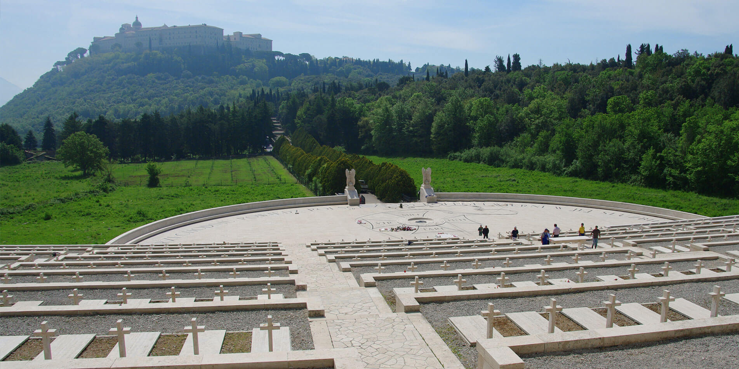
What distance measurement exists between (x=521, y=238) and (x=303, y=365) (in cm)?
2074

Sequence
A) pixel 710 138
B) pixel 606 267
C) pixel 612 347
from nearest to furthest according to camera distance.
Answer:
pixel 612 347 → pixel 606 267 → pixel 710 138

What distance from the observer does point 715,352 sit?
816cm

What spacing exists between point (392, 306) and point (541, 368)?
187 inches

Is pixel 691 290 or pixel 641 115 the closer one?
pixel 691 290

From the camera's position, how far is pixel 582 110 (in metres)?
76.4

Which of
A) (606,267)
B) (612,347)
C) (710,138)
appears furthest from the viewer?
(710,138)

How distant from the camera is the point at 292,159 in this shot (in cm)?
7394

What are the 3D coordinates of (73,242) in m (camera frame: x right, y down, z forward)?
(-18.57, 3.62, 29.53)

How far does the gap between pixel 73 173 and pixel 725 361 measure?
270 feet

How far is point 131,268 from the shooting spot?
1566 centimetres

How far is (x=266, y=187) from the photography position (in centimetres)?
5591

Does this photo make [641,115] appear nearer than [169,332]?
No

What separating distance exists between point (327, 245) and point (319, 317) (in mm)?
12692

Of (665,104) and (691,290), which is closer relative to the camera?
(691,290)

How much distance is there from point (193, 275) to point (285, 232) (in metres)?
15.1

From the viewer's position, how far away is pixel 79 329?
9.66 metres

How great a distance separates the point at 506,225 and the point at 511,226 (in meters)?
0.45

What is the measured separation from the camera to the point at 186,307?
10.7m

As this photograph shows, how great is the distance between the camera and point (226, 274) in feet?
50.6

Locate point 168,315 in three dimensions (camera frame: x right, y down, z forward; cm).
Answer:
(-448, 293, 1048)

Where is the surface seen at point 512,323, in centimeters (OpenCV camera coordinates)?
(300, 291, 984)

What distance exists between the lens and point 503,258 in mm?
17328
